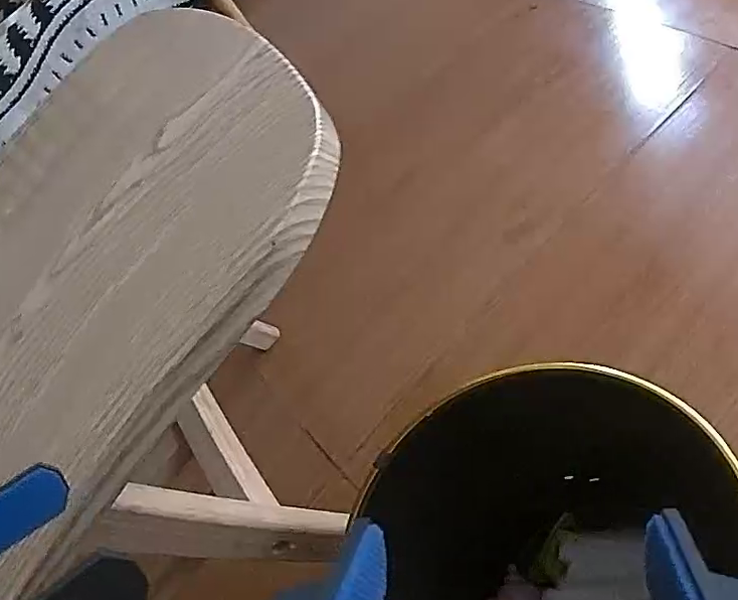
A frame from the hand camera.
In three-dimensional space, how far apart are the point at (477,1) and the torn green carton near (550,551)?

100.7 cm

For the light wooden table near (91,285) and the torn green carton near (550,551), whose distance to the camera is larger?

The torn green carton

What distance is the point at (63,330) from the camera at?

28.0 cm

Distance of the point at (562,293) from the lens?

65.8 cm

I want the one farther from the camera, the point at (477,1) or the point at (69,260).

The point at (477,1)

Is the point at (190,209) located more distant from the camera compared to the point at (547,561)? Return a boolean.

False

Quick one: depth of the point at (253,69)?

31.8 cm

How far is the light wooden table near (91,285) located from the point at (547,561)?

39.5 cm

